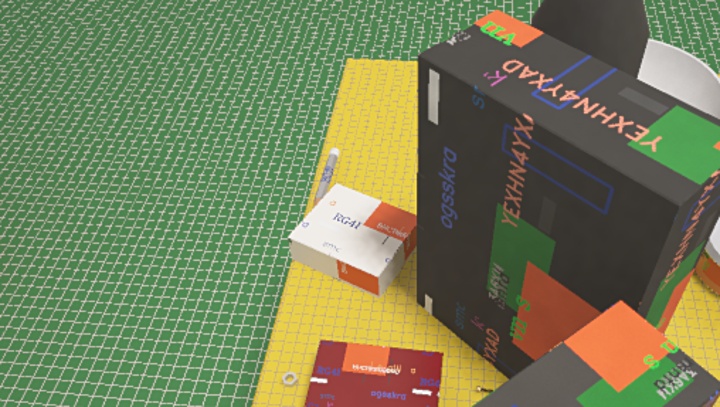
1. Give me the range from the camera to the box at <372, 397>.
[A] 46 centimeters
[B] 122 centimeters
[C] 75 centimeters
[D] 200 centimeters
A
2. Estimate the camera's range to pixel <506, 152>.
[A] 37 centimeters
[B] 17 centimeters
[C] 25 centimeters
A
3. Pixel <666, 82> vs pixel <328, 209>, which is nearer the lens?
[A] pixel <328, 209>
[B] pixel <666, 82>
A
4. Work out how far pixel <610, 141> is from the camera's viewpoint.
[A] 52 centimeters
[B] 33 centimeters
B
5. Which is closest to the camera between pixel <675, 280> and pixel <51, 229>?
[A] pixel <51, 229>
[B] pixel <675, 280>
B
6. How far away from the viewer does pixel <115, 16> sit?
[A] 216 centimeters
[B] 114 centimeters
[C] 31 centimeters
[D] 60 centimeters
A
7. How far from the box at <372, 397> is pixel <675, 280>?
[A] 12 centimeters
[B] 20 centimeters
B
8. Pixel <115, 16> and pixel <610, 141>: distance?
[A] 54 centimeters
[B] 409 centimeters
[C] 106 centimeters
[D] 208 centimeters
D
